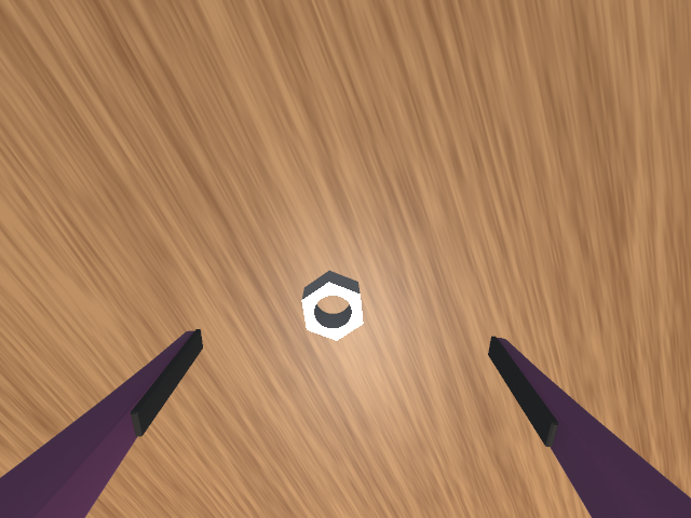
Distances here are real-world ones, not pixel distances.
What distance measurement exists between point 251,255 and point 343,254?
42 mm

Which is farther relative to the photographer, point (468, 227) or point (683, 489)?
point (683, 489)

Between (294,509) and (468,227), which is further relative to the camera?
(294,509)

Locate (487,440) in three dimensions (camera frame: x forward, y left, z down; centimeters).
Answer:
(20.4, -8.2, 10.5)

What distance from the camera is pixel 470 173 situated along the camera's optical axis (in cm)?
14.9

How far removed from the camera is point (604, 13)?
0.427 ft

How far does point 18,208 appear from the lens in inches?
5.87

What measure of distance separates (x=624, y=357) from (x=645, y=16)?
0.157m

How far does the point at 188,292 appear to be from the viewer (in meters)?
0.165

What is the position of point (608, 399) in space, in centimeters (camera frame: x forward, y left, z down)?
(19.5, -14.6, 7.8)

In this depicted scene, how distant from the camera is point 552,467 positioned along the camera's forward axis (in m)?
0.213

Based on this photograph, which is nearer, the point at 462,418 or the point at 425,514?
the point at 462,418

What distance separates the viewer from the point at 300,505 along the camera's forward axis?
218 mm

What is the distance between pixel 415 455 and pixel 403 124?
0.183 m

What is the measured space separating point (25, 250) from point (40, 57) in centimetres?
8.1

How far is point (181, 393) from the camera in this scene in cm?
18.5

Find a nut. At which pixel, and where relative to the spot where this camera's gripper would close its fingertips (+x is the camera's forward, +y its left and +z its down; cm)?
(328, 319), offset (6.0, 0.8, 0.4)

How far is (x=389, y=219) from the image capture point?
0.155 meters
